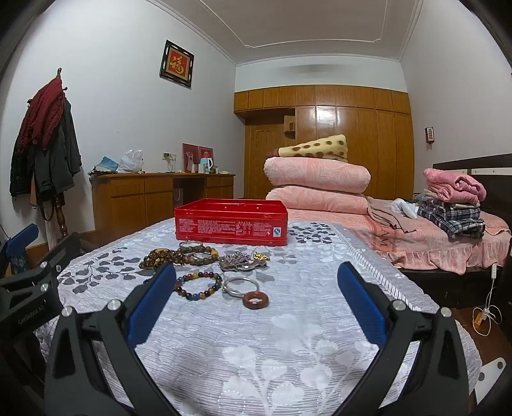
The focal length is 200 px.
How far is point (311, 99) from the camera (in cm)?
315.6
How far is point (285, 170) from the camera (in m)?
1.130
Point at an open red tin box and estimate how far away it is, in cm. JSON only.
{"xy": [230, 222], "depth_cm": 39.0}
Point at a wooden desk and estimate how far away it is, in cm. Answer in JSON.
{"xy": [160, 195], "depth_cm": 179.3}
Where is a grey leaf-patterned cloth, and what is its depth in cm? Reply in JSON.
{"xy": [256, 346], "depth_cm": 13.5}
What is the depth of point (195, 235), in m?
0.398
